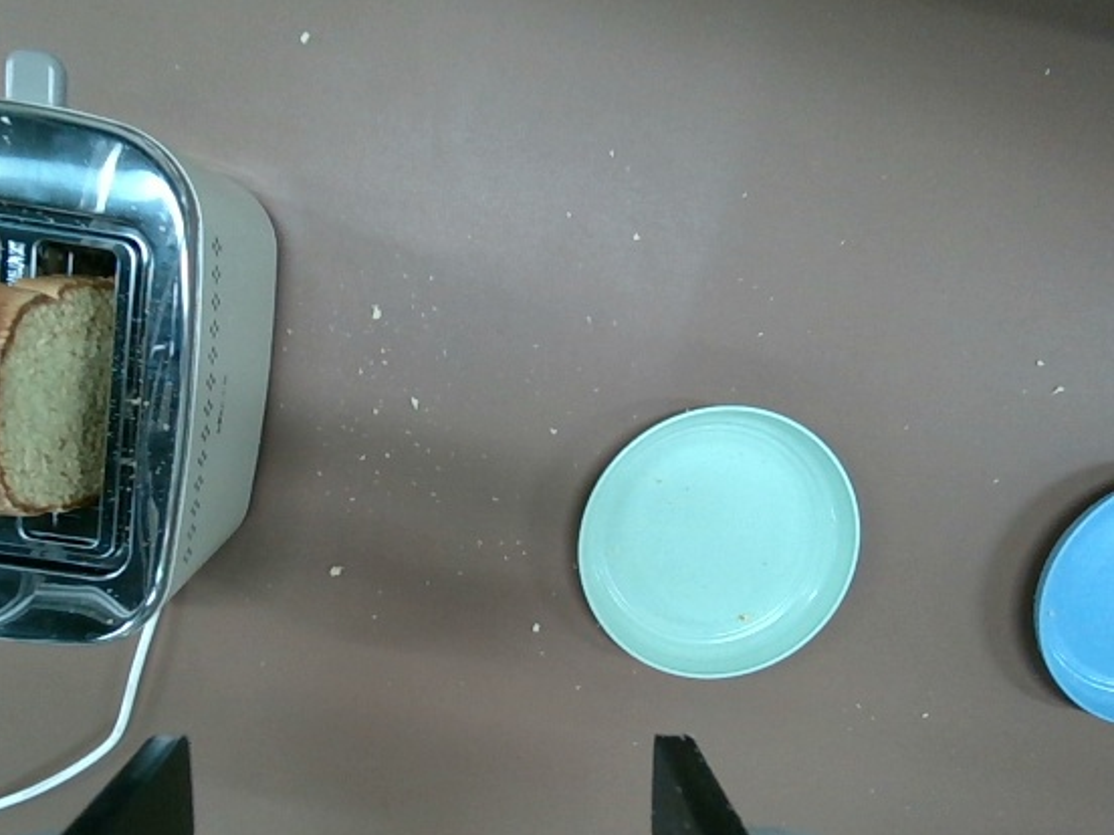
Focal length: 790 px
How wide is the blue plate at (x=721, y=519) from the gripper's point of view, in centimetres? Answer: That'd be about 20.0 centimetres.
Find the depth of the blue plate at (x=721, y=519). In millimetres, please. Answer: Its depth is about 560 millimetres.
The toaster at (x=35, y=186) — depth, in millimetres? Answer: Roughly 334 millimetres from the viewpoint.
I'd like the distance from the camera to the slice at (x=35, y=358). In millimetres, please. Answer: I'd estimate 326 millimetres.
